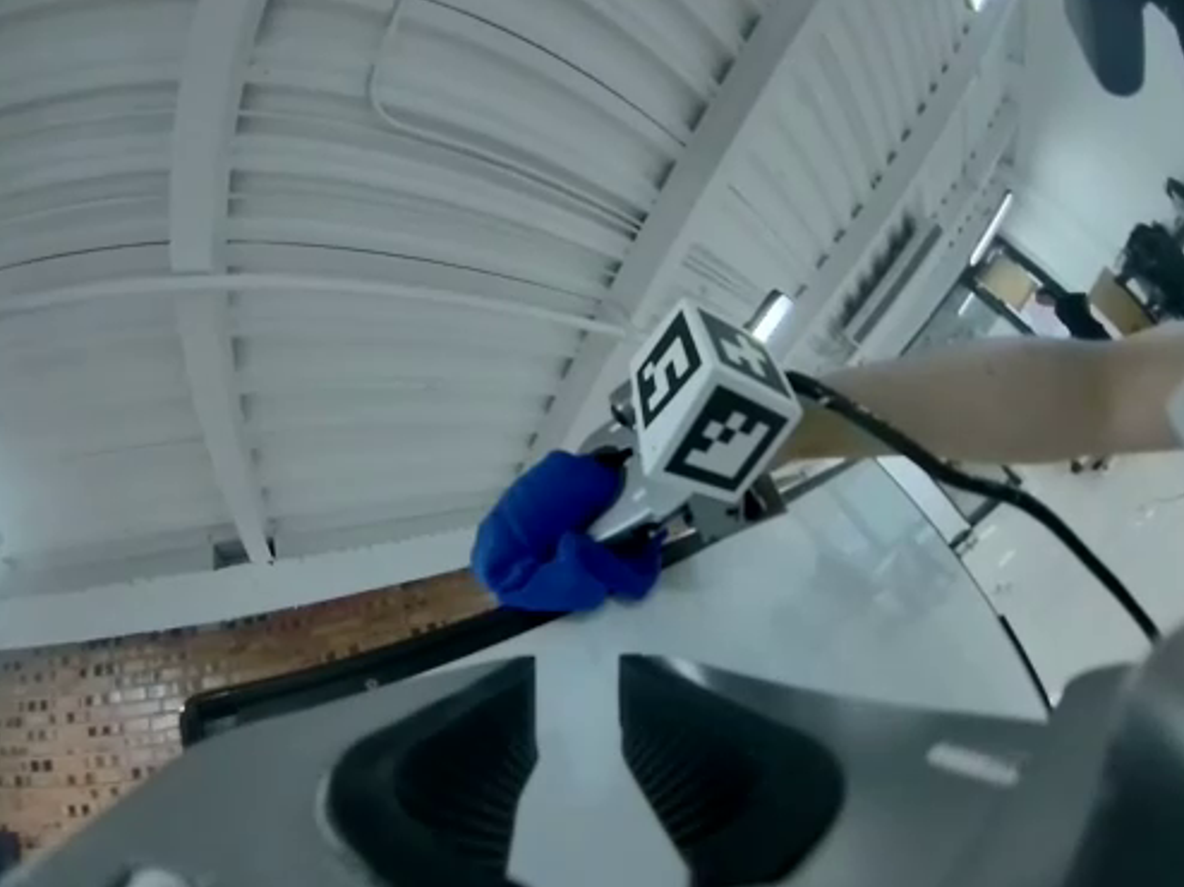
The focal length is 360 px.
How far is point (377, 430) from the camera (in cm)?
146.9
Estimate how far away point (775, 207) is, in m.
1.540
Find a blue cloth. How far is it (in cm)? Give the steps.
Location: (538, 562)
Edge pixels: (566, 454), (566, 610)
Apparent span = 610 - 454 = 156 px
Physical span ≈ 10.5 cm
Depth = focal length × physical span / apparent span = 360 × 10.5 / 156 = 24.2 cm
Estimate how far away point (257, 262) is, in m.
0.783
